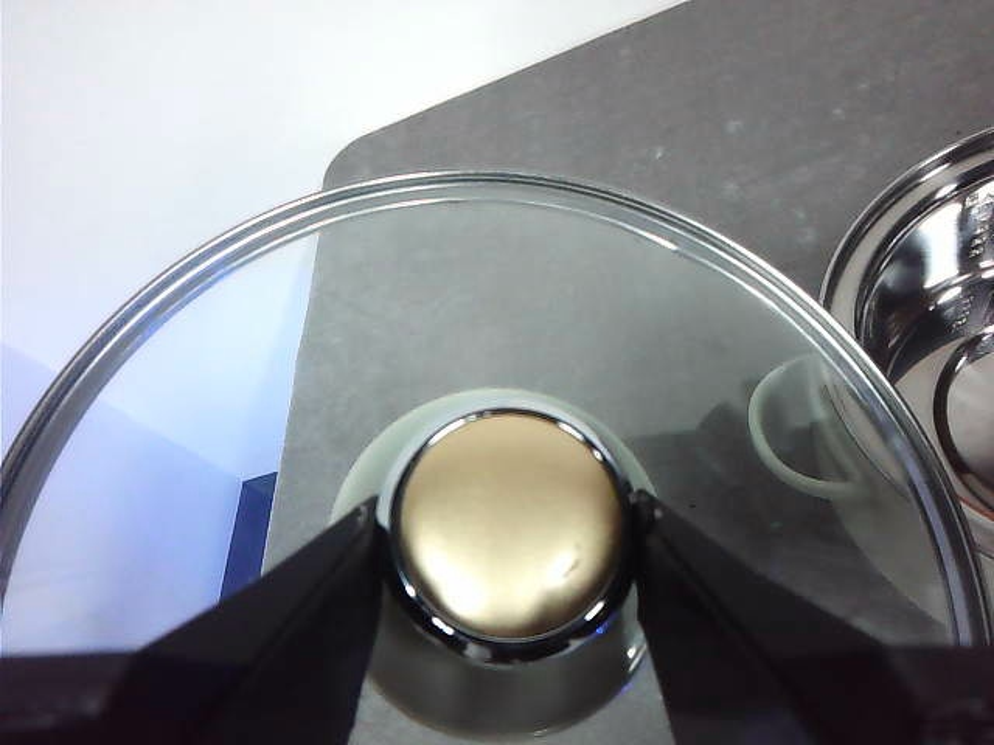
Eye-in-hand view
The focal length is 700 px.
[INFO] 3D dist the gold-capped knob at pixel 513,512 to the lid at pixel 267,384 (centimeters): 98.1
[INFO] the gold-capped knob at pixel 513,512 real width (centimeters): 3.6
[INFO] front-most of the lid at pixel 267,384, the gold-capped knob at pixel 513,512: gold-capped knob
